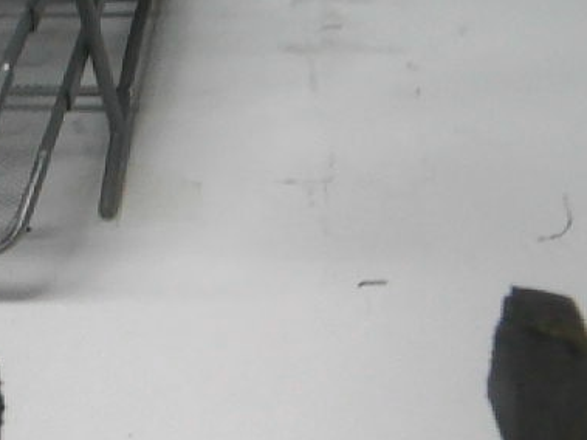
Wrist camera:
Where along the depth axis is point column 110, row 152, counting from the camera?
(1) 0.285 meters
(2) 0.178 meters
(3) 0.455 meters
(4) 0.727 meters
(3) 0.455 meters
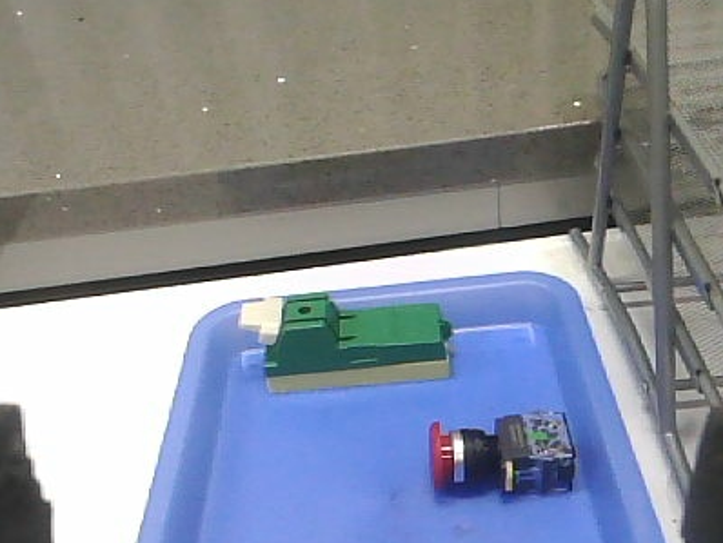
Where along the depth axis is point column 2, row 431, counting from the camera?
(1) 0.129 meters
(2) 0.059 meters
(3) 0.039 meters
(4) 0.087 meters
(4) 0.087 meters
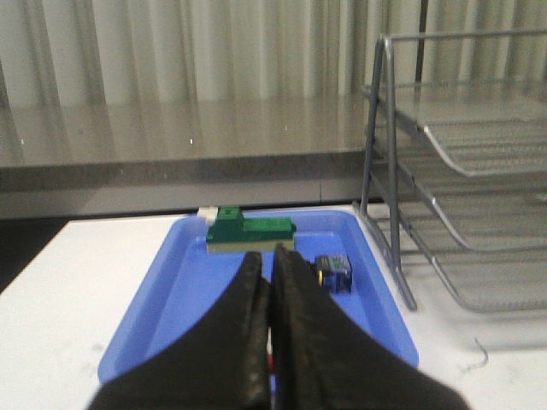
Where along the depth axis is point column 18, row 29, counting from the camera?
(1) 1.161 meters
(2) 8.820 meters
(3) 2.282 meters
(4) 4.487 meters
(1) 1.161 meters
